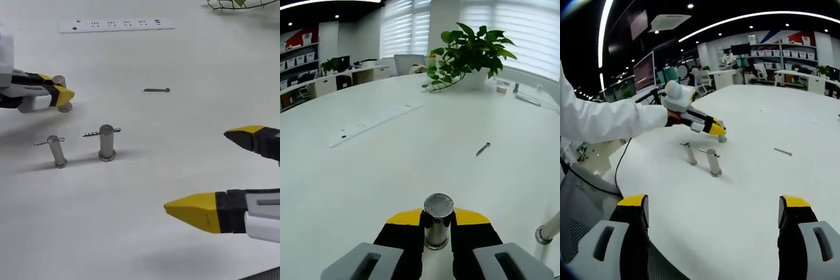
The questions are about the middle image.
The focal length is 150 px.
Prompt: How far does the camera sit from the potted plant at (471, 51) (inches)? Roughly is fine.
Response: 23 in

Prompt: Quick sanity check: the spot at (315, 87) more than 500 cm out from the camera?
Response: No

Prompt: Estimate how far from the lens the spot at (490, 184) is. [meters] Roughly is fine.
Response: 0.18 m

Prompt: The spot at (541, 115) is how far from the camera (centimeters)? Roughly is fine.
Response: 45 cm

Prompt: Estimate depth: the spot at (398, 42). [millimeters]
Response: 3075 mm

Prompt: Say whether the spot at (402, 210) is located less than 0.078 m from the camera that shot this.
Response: No

